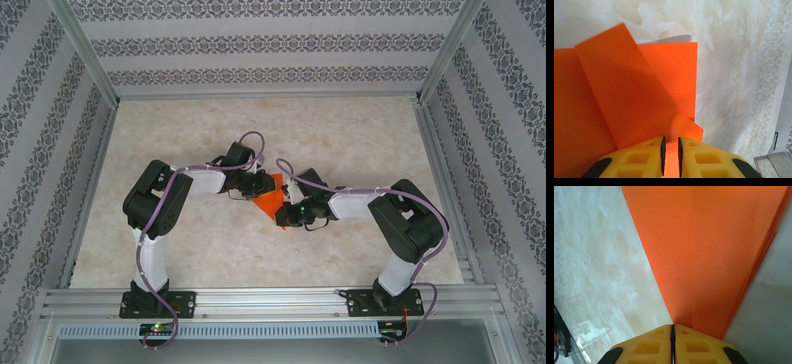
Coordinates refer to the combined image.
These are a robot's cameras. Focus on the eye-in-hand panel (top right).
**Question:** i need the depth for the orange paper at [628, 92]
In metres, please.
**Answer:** 0.070 metres

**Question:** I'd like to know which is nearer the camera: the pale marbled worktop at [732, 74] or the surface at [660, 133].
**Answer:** the surface at [660, 133]

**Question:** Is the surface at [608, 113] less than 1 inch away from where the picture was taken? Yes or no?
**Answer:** no

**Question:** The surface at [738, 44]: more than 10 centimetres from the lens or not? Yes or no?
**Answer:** yes

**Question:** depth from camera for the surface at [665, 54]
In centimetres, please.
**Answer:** 8.0 centimetres

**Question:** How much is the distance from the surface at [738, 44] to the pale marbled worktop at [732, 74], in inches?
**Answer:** 1.3 inches

